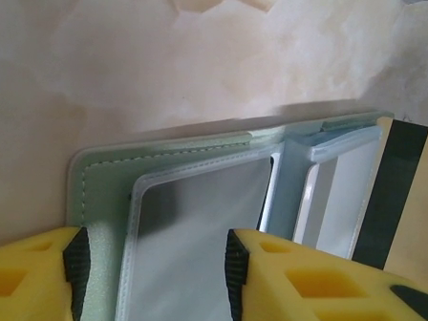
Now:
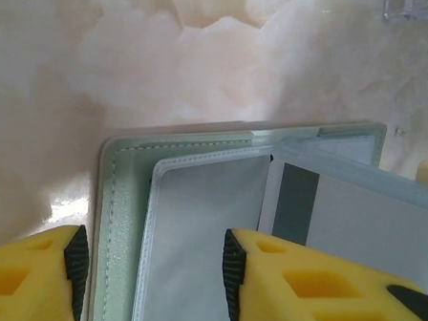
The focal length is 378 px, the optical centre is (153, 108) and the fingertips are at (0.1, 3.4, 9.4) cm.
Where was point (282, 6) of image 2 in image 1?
out of view
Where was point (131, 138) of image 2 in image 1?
[106, 149]
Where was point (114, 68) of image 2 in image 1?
[95, 62]
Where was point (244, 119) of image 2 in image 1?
[245, 116]
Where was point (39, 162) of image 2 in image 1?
[0, 178]
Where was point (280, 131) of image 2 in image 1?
[282, 128]
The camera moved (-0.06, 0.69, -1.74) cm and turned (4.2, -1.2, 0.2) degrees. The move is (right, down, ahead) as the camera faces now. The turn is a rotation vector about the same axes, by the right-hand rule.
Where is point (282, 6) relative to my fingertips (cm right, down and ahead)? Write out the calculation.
In image 1: out of view, so can't triangulate
Estimated depth ≈ 13.6 cm
Right of the camera = (x − centre x) × depth ÷ focal length = (282 − 153) × 13.6 ÷ 378 = 4.6 cm
Down from the camera = (y − centre y) × depth ÷ focal length = (6 − 108) × 13.6 ÷ 378 = -3.7 cm
From the fingertips = (right, down, depth) − fingertips = (4.6, -3.7, 13.6) − (0.1, 3.4, 9.4) = (4.5, -7.1, 4.2) cm
Is that point where the fingertips would close? no
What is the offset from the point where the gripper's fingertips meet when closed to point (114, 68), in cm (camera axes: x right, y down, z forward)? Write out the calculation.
In image 1: (95, 62)
Lens distortion: small
Without the rotation = (95, 62) rotated by (-4.2, 1.2, -0.2) degrees = (103, 90)
Parallax in y = 90 − 68 = 22 px
Pixels from centre = 90 − 108 = -18 px
Depth = (focal length × move down − pixels from centre × move ahead) ÷ parallax = (378 × 0.69 − (-18) × (-1.74)) ÷ 22 = (260.82 − 31.32) ÷ 22 = 229.5 ÷ 22 = 10.4 cm
Right of the camera = (x − centre x) × depth ÷ focal length = (114 − 153) × 10.4 ÷ 378 = -1.1 cm
Down from the camera = (y − centre y) × depth ÷ focal length = (68 − 108) × 10.4 ÷ 378 = -1.1 cm
From the fingertips = (right, down, depth) − fingertips = (-1.1, -1.1, 10.4) − (0.1, 3.4, 9.4) = (-1.2, -4.5, 1.0) cm
Is that point where the fingertips would close? no
